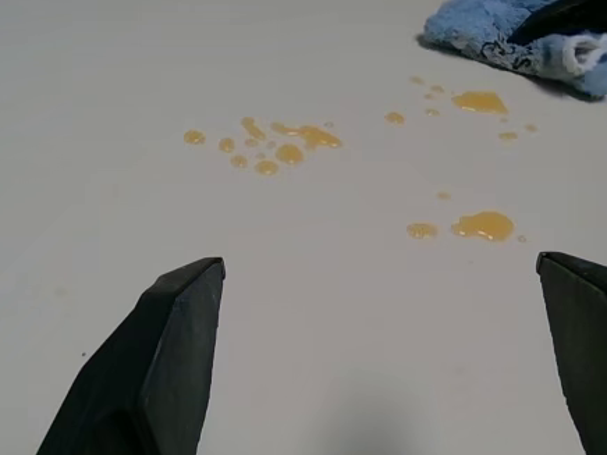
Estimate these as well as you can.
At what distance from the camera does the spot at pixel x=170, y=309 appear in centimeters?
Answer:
9.5 cm
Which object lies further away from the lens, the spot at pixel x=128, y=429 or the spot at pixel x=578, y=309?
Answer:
the spot at pixel x=578, y=309
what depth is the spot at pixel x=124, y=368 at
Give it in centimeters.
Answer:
8.4 cm
